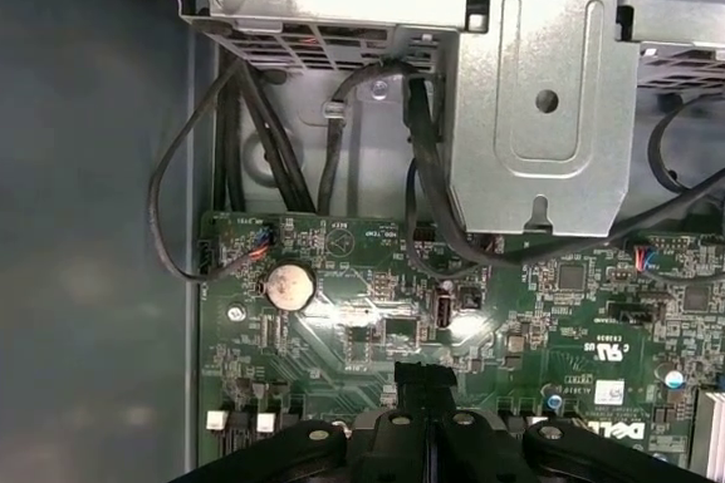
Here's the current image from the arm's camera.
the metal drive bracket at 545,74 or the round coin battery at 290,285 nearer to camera the metal drive bracket
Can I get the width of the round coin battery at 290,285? 2cm
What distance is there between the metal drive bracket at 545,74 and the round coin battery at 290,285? 14cm
